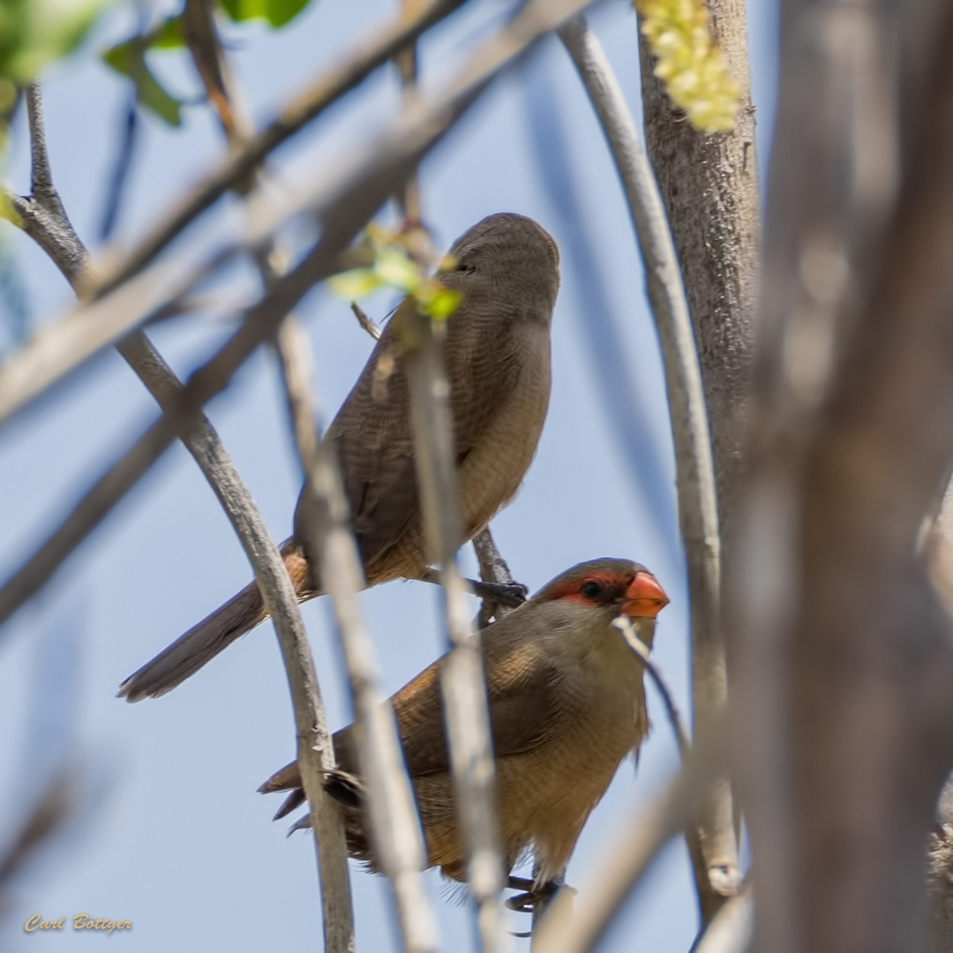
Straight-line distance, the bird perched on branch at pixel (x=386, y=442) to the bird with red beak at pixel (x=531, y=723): seven centimetres.
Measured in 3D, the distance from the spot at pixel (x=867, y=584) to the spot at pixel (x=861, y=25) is four centimetres.
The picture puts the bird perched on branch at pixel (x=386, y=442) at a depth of thirty-six centimetres.
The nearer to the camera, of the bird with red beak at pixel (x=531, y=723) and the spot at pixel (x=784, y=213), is the spot at pixel (x=784, y=213).
